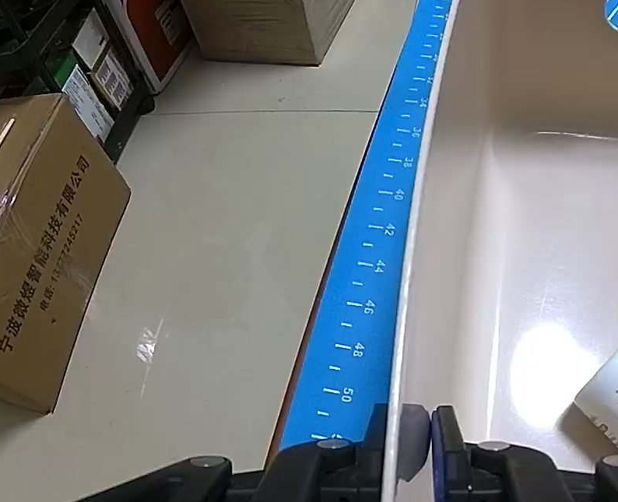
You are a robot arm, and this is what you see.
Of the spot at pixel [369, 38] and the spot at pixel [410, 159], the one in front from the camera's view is the spot at pixel [410, 159].
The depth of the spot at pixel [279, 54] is 1015 millimeters.
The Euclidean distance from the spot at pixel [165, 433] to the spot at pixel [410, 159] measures 585 millimeters.
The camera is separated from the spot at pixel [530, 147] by 269 millimeters.
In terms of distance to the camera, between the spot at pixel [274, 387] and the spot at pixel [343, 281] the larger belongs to the spot at pixel [274, 387].
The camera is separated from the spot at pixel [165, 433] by 725 millimeters.
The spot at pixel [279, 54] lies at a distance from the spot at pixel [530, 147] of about 823 millimeters.
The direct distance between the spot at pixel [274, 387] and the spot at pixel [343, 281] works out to 513 millimeters.
